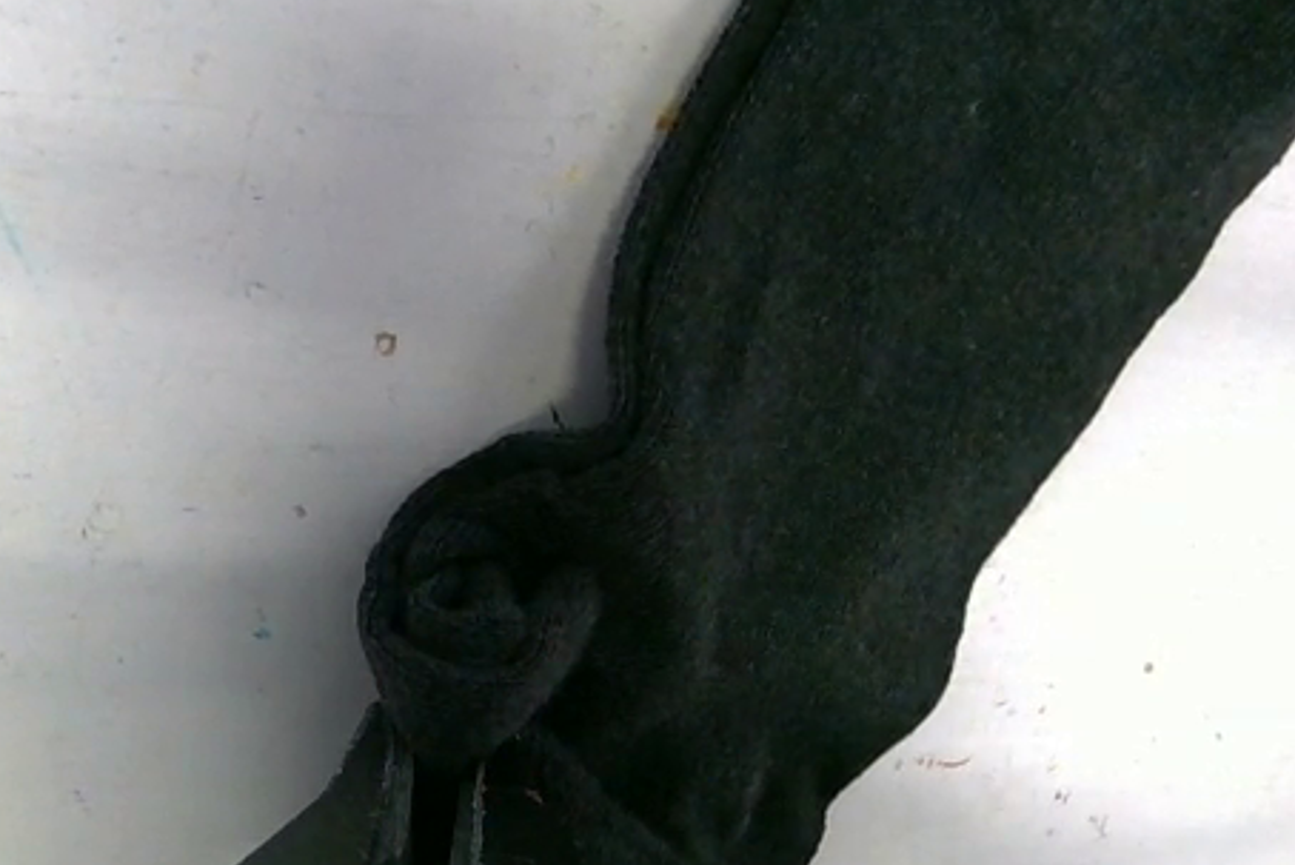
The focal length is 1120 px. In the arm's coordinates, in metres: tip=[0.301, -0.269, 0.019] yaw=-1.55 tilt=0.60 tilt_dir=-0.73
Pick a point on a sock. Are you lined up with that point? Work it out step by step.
Sock: pixel (974, 135)
Going straight down, the gripper lands at: (425, 696)
Offset right in the picture ≈ 0.077 m
Offset up in the picture ≈ 0.072 m
Picture right, in the arm's axes = (cos(yaw), sin(yaw)) = (cos(-1.55), sin(-1.55)) = (0.021, -1.000)
Picture up, in the arm's axes = (-sin(yaw), cos(yaw)) = (1.000, 0.021)
Move = offset right × picture right + offset up × picture up = 0.077 × (0.021, -1.000) + 0.072 × (1.000, 0.021) = (0.074, -0.075) m
Target = tip + move = (0.301, -0.269) + (0.074, -0.075) = (0.375, -0.344) m
Length of the move = √(0.074² + (-0.075)²) = 0.105 m
Lined up (within 0.02 m)? 0.105 ≥ 0.02, so no
